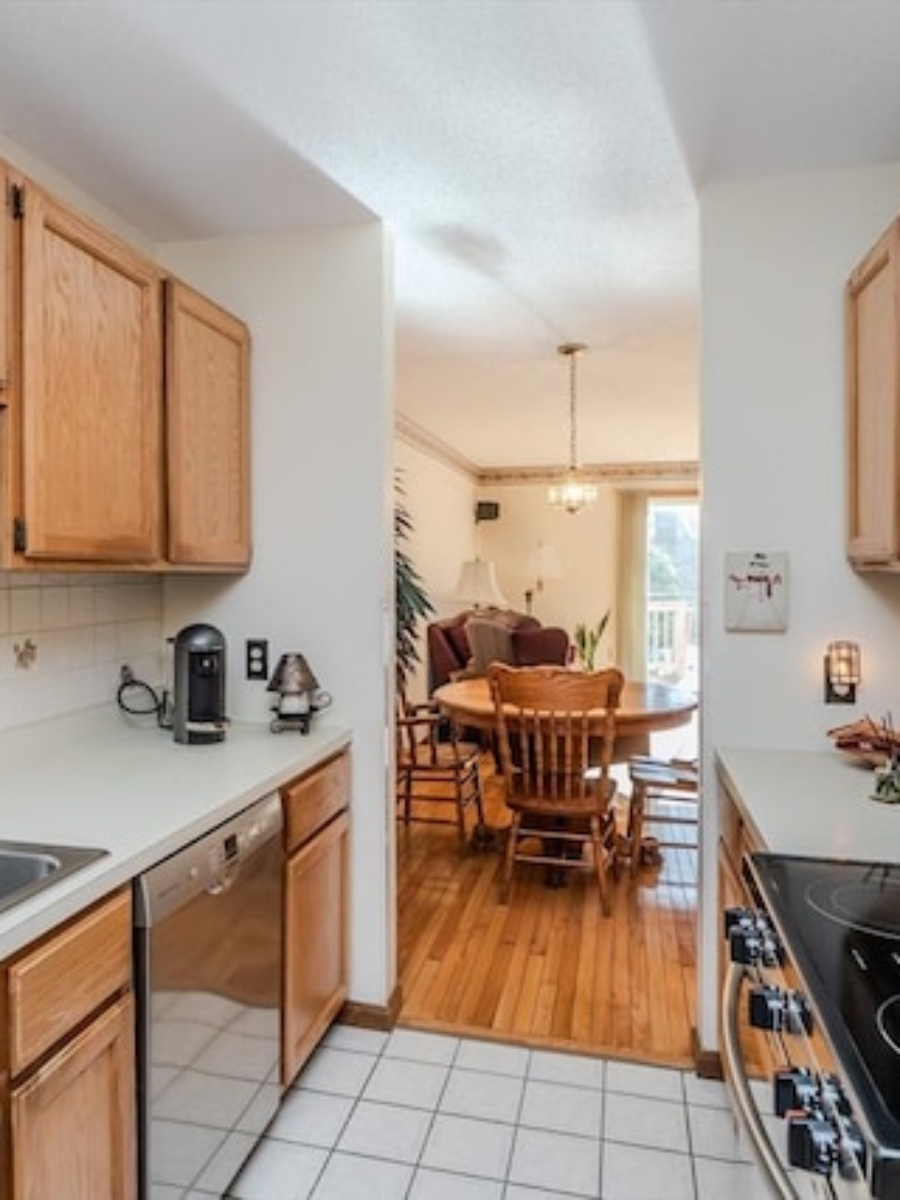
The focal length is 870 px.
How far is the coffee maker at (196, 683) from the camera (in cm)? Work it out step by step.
Edges: (199, 623), (199, 744)
Actual size: about 32.6 cm
Size in pixels = 744 - 623 = 121 px
Depth = focal length * actual size / size in pixels = 870 * 32.6 / 121 = 234.4 cm
